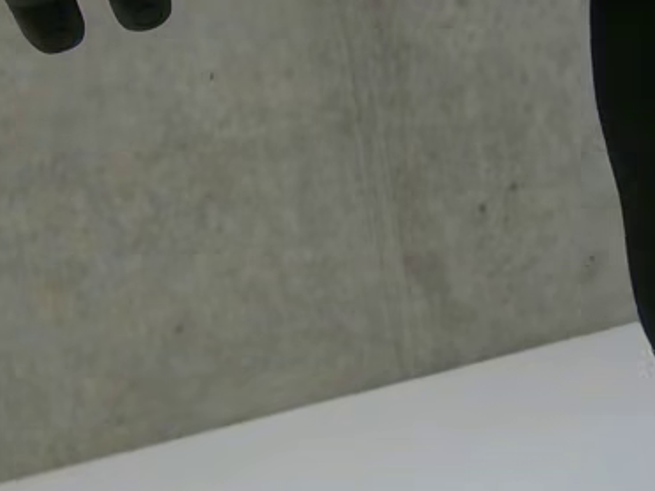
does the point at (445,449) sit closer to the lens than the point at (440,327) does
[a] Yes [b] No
[a]
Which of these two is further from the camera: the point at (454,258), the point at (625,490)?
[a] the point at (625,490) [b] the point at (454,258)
[b]
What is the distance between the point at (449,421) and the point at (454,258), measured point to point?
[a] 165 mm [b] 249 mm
[a]
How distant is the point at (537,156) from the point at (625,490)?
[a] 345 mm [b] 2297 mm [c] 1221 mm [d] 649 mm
[a]
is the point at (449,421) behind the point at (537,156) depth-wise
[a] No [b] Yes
[a]
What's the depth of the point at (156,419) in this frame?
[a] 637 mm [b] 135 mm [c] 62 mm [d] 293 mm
[a]
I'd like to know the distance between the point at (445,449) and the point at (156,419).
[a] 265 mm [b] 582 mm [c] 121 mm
[a]
